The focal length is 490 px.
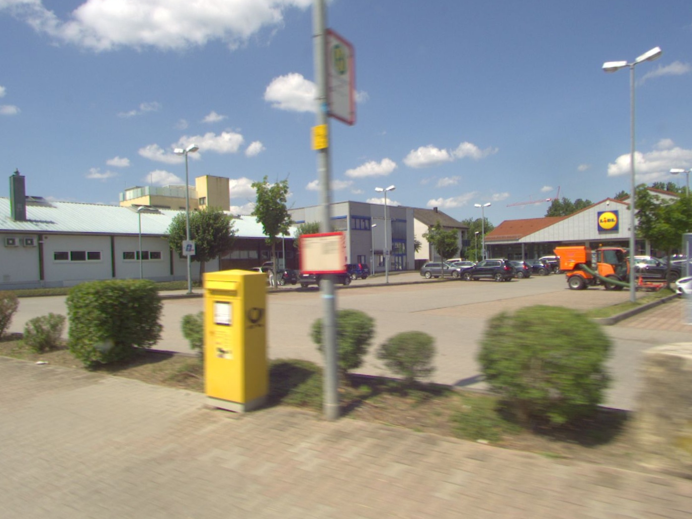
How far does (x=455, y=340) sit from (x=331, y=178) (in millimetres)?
5878

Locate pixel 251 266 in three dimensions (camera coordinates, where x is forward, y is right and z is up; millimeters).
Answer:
(49165, -9473, -708)

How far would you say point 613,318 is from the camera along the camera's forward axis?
1145cm

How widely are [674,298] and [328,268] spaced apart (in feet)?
62.5

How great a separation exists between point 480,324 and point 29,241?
33378 millimetres

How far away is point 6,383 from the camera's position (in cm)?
655

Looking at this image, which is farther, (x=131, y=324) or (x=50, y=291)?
(x=50, y=291)

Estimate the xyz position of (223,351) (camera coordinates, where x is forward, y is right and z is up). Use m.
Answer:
(4.73, -1.19, -0.86)

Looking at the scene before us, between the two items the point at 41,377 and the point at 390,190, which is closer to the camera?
the point at 41,377

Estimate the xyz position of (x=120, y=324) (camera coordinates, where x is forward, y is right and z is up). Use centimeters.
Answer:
(681, -314, -88)

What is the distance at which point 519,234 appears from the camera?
5852 cm

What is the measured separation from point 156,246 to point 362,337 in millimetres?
39743

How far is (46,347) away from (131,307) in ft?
8.28

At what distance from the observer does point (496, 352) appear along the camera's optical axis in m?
3.80

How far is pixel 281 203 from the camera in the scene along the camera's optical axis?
26035 mm

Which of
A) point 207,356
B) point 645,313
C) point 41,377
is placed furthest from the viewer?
point 645,313

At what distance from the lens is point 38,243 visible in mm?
34131

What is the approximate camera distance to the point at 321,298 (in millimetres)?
21815

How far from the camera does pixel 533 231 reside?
58.5 m

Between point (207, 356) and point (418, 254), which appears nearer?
point (207, 356)

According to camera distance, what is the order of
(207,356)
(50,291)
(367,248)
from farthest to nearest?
(367,248)
(50,291)
(207,356)

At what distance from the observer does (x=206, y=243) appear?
39.4 m

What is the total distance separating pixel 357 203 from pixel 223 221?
25104 mm
